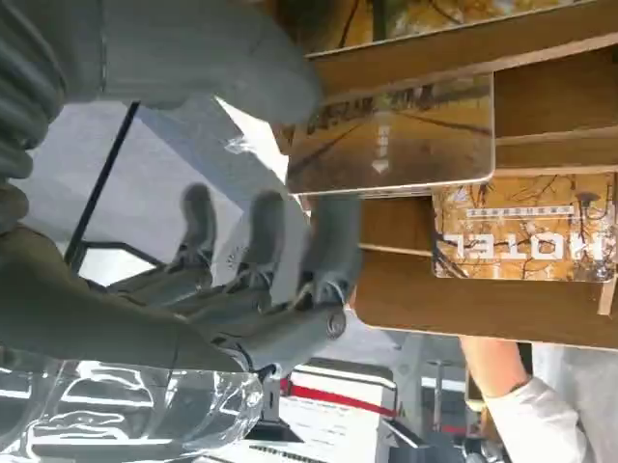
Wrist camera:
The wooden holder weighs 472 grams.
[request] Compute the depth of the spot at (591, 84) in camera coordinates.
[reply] Roughly 0.108m
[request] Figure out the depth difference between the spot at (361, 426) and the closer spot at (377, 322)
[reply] Roughly 3.547m
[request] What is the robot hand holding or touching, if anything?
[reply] A card with an autumn picture
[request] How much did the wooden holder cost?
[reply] Can't tell from the photo.
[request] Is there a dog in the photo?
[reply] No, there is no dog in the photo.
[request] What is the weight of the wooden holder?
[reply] 472 grams
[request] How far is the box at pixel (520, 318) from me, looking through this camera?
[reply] Roughly 0.161m
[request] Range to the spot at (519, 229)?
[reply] Roughly 0.137m
